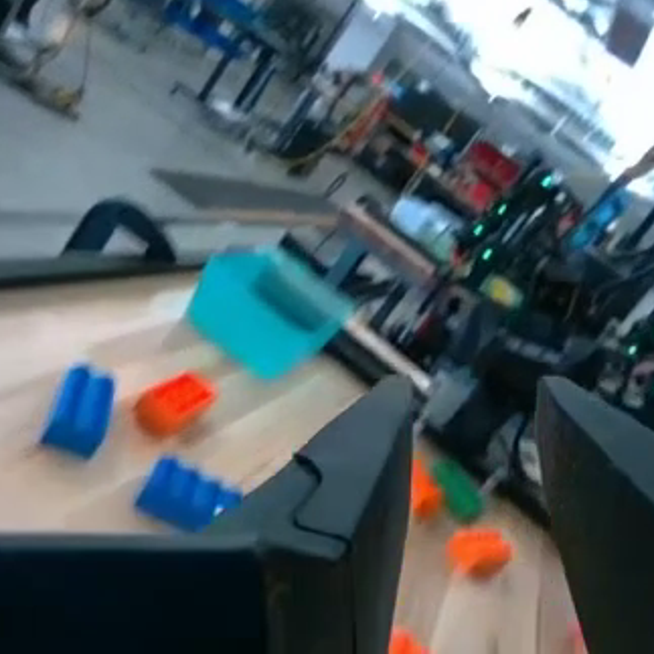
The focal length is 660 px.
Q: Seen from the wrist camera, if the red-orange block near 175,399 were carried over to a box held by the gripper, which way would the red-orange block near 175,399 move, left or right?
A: right
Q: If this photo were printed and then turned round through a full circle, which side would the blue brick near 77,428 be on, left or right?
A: left
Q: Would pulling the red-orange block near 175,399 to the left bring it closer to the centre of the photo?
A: no
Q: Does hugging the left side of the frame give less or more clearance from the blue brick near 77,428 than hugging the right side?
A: less
